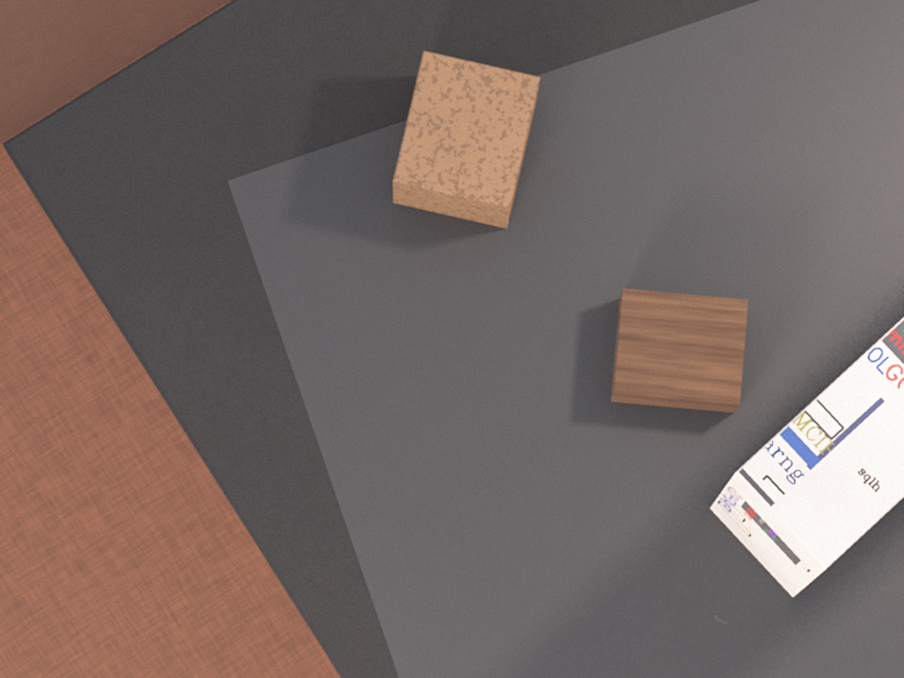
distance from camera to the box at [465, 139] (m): 2.0
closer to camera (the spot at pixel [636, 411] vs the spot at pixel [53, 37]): spot at pixel [636, 411]
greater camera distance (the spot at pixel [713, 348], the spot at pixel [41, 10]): spot at pixel [41, 10]
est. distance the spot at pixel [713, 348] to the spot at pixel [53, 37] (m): 0.9
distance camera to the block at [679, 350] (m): 2.0
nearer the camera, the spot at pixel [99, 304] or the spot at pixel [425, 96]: spot at pixel [425, 96]
